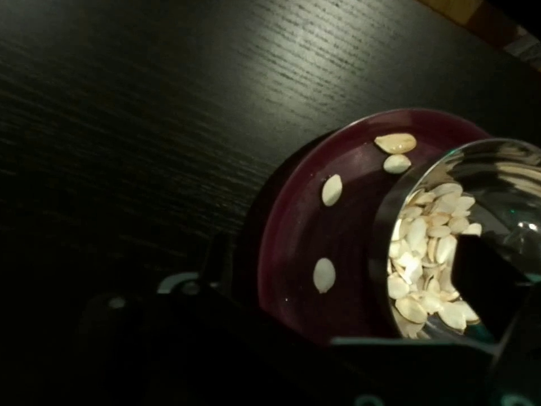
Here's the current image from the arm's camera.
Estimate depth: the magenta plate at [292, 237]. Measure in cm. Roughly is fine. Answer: I'd say 23 cm.
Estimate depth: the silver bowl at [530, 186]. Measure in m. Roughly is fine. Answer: It's about 0.22 m away.
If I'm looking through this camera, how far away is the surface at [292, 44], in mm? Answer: It's 231 mm away.
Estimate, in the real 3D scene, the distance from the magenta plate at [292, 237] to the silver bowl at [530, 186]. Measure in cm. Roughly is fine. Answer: They're about 13 cm apart.
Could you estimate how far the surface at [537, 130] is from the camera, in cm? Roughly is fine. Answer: Somewhere near 28 cm.
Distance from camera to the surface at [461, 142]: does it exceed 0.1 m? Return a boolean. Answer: True
